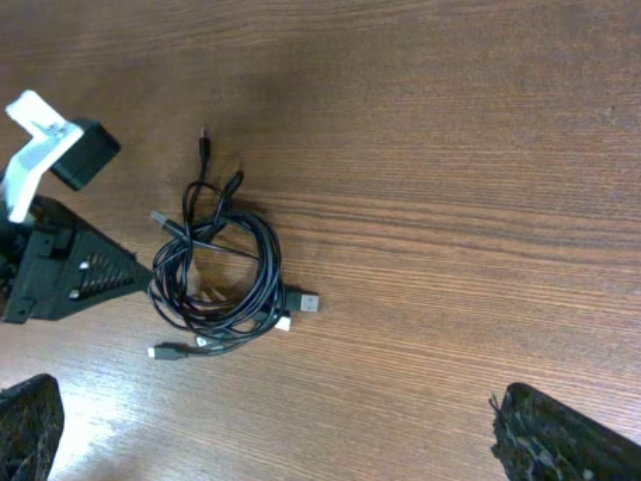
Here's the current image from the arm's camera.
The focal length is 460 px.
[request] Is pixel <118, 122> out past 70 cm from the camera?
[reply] nope
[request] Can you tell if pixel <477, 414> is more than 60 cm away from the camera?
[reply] nope
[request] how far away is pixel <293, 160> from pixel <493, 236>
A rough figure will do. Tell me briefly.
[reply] roughly 16 cm
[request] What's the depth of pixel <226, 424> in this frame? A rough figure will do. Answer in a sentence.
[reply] It's roughly 36 cm from the lens.
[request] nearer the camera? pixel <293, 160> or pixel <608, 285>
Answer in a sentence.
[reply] Pixel <608, 285> is closer to the camera.
